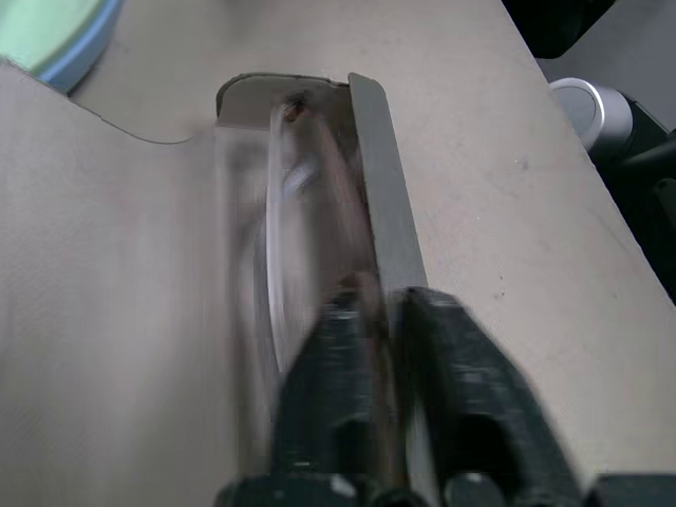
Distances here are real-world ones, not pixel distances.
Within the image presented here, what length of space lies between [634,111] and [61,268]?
361 millimetres

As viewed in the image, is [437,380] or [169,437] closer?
[437,380]

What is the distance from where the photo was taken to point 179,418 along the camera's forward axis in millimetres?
113

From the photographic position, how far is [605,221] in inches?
6.32

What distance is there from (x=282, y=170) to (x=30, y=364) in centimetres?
8.5

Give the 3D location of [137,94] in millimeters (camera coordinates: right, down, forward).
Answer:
(-72, -58, 148)

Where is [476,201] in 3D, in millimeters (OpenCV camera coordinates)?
(52, -21, 154)

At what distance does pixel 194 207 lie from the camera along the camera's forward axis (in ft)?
0.446

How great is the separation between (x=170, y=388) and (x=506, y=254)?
118 millimetres

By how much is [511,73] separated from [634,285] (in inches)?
4.01

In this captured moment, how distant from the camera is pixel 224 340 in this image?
11.9cm

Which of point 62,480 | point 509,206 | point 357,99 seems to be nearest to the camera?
point 62,480

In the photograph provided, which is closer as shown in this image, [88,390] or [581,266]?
[88,390]

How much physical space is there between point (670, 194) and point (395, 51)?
0.646 feet

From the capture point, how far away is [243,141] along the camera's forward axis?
14.1 cm

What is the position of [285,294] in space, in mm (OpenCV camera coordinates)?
(-15, 11, 120)

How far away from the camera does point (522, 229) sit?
0.153 meters

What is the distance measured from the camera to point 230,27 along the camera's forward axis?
16.5 cm

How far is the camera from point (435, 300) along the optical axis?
88mm

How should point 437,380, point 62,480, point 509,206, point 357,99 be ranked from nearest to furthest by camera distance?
point 437,380
point 62,480
point 357,99
point 509,206

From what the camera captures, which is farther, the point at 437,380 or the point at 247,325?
the point at 247,325

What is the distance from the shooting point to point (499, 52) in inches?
7.27

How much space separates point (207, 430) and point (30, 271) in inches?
2.38
